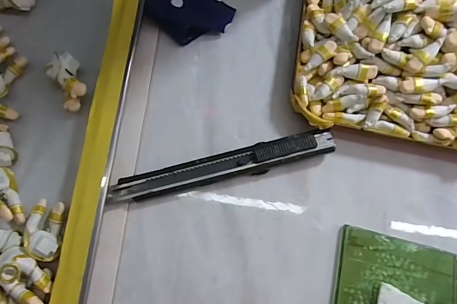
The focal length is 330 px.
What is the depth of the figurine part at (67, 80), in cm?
18.6
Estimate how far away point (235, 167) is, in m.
0.18
